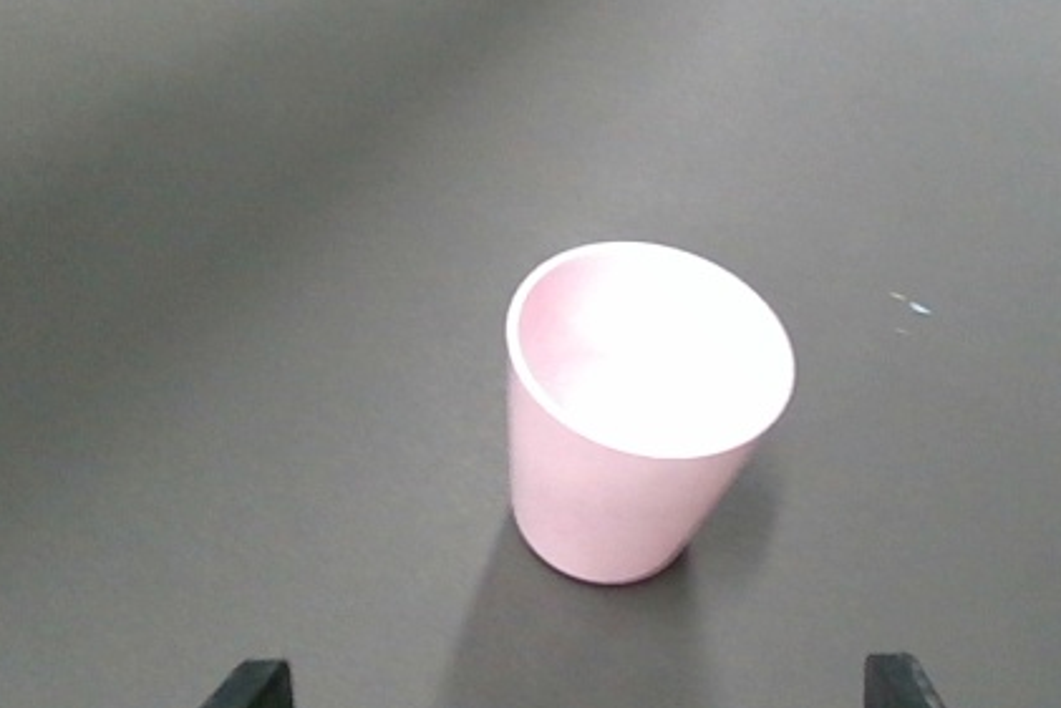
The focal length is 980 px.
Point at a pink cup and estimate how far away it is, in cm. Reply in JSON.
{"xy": [651, 366], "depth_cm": 29.8}
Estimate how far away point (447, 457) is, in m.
0.318
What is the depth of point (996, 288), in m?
0.441
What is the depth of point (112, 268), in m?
0.342
